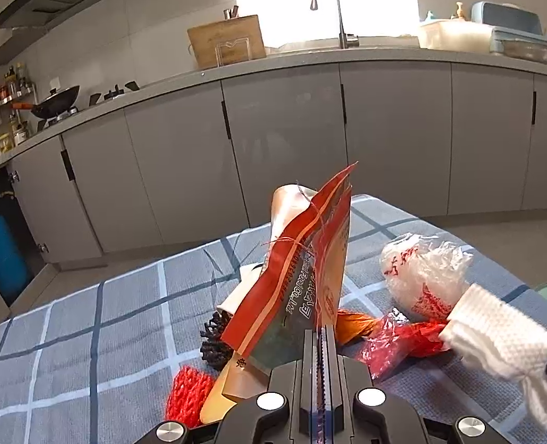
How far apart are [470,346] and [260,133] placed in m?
1.12

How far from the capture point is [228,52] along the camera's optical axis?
1.43 m

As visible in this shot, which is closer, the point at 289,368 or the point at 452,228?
the point at 289,368

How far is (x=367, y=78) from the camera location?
1.04 m

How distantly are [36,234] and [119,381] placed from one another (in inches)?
67.26

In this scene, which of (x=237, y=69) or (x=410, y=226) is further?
(x=237, y=69)

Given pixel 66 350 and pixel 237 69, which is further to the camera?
pixel 237 69

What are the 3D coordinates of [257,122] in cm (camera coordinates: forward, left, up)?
(116.4, 6.4, 36.9)

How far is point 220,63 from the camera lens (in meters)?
1.45

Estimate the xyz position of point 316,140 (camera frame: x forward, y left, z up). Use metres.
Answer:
(1.173, -0.156, 0.306)

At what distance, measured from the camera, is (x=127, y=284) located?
0.43 m

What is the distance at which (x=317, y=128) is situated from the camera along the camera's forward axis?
115.2cm

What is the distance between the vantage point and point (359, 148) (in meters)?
1.17

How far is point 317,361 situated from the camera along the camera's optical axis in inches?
3.85

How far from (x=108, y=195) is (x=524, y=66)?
1.86 meters

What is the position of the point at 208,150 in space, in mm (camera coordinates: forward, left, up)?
(1229, 256, 281)

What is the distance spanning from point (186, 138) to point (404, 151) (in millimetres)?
841

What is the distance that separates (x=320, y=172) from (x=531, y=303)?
1.02 m

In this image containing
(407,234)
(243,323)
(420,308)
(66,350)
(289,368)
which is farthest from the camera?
(407,234)

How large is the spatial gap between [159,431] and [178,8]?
6.252 ft

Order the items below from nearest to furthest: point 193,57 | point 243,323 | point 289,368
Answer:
point 289,368 < point 243,323 < point 193,57

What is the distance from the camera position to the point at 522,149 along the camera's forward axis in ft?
3.48

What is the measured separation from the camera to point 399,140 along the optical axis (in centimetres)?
113.3
